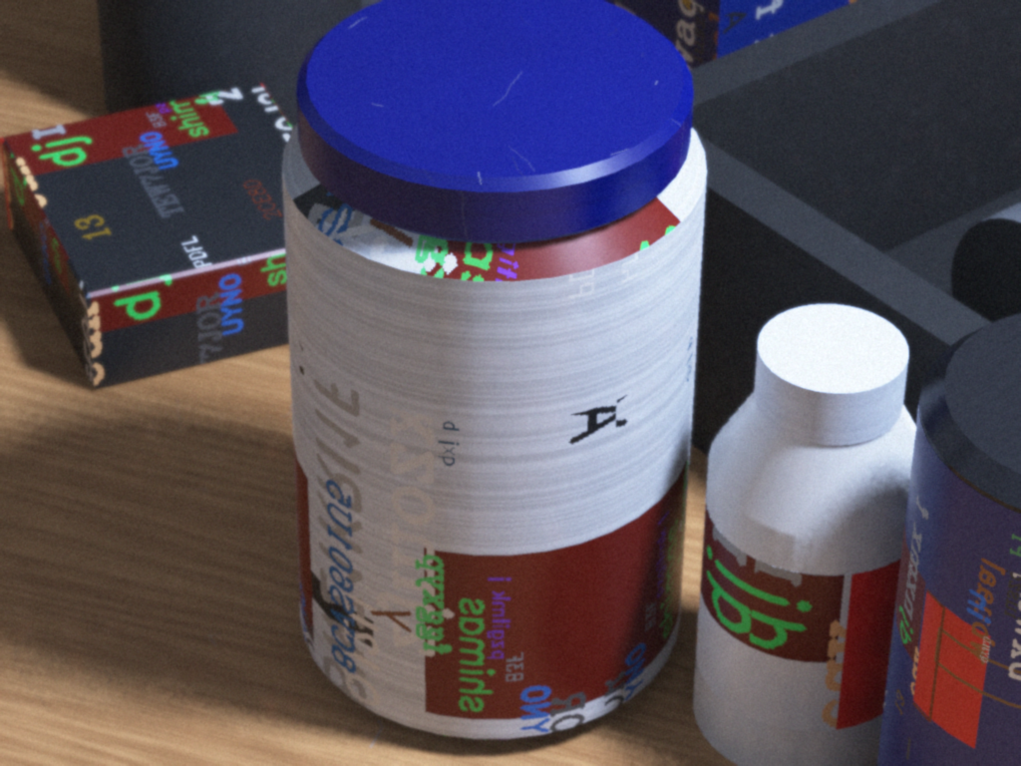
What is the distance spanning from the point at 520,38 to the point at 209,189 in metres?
0.184

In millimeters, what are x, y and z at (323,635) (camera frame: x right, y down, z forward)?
(-40, 55, 654)

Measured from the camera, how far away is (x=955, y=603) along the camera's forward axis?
553mm

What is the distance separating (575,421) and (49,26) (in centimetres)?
35.1

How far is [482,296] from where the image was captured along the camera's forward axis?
22.66 inches

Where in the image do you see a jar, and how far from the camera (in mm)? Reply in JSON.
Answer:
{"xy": [492, 357], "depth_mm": 584}

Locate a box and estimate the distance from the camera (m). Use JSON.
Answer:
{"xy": [158, 230], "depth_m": 0.756}

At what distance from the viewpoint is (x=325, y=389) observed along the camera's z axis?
609mm

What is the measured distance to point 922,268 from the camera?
793 mm

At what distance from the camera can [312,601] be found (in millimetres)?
653

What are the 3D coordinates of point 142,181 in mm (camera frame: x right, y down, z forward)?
(-94, -52, 775)

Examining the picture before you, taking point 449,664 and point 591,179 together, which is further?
point 449,664

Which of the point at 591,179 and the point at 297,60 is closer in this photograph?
the point at 591,179

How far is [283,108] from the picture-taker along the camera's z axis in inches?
32.71

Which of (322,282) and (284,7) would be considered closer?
(322,282)

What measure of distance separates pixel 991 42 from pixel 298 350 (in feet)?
0.821

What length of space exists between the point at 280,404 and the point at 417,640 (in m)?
0.131

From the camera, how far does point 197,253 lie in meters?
0.748

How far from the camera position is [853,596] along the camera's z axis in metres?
0.613
